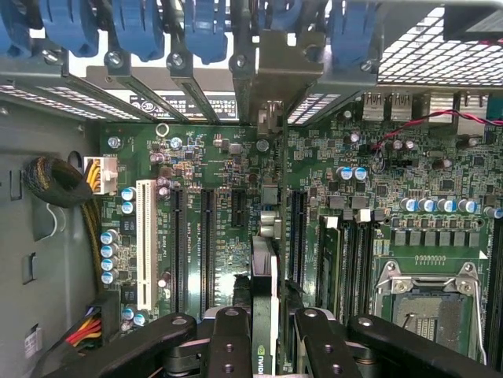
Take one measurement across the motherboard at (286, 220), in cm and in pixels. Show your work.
True span: about 27.3 cm
Edges: (102, 205), (493, 237)
Span in pixels = sqrt((493 - 102)^2 + (237 - 205)^2) = 392 px
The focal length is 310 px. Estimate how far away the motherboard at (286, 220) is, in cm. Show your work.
Distance = focal length * true span / span in pixels = 310 * 27.3 / 392 = 21.6 cm
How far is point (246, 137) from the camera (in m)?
0.209
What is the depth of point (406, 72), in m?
0.152
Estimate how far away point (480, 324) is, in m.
0.218
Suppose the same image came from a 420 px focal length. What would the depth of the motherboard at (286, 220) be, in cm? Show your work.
Distance = focal length * true span / span in pixels = 420 * 27.3 / 392 = 29.2 cm
